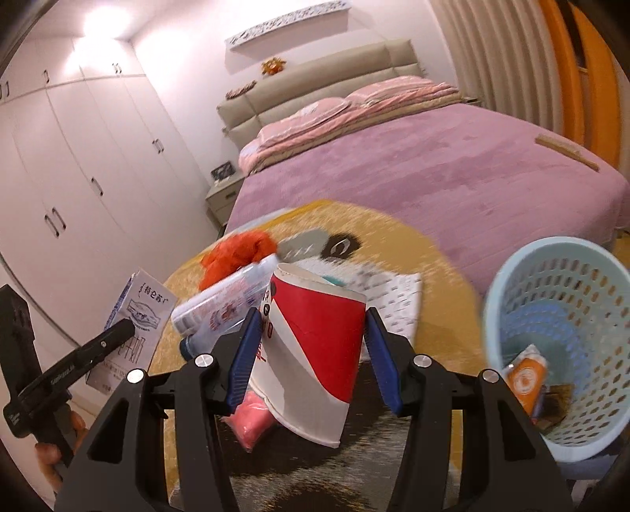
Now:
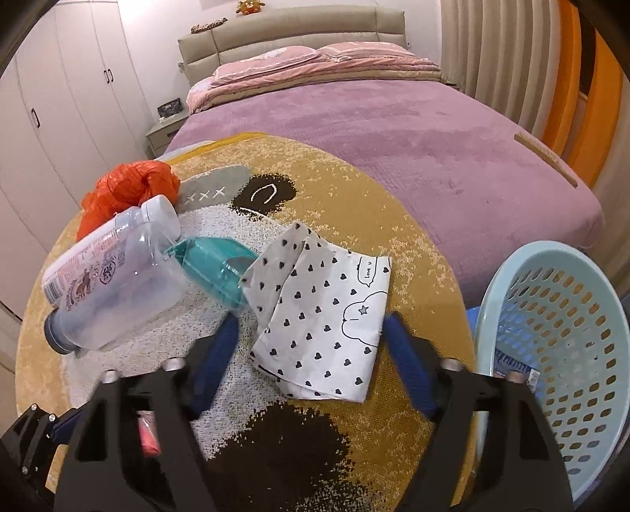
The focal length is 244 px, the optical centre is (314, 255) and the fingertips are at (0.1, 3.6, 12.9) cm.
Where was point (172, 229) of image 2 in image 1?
[285, 275]
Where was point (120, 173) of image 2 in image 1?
[236, 241]
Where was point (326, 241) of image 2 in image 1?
[383, 270]
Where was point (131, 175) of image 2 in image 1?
[246, 242]
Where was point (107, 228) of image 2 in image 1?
[236, 278]
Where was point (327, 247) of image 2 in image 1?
[384, 273]
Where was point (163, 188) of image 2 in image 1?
[271, 250]
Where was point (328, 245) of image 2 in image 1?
[385, 272]
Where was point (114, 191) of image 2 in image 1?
[234, 253]
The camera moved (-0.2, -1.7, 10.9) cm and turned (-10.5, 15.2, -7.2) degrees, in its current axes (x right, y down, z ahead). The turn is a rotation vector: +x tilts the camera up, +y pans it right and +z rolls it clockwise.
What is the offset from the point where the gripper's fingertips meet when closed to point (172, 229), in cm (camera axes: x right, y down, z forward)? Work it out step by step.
Same point in image 1: (285, 275)
Lens distortion: too large to triangulate
Depth ≈ 16.1 cm
Right of the camera ≈ -10.8 cm
Down from the camera ≈ -2.0 cm
Offset = (right, down, depth) - fingertips = (-10.8, -2.0, 16.1) - (0.1, 3.6, 12.9) = (-10.9, -5.6, 3.2) cm
If I closed now, would that point be between the fingertips? no
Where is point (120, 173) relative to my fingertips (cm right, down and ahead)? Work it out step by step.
Same point in image 1: (236, 241)
Lens distortion: too large to triangulate
Depth ≈ 15.2 cm
Right of the camera ≈ -17.0 cm
Down from the camera ≈ -7.2 cm
Offset = (right, down, depth) - fingertips = (-17.0, -7.2, 15.2) - (0.1, 3.6, 12.9) = (-17.1, -10.8, 2.3) cm
If I closed now, would that point be between the fingertips? no
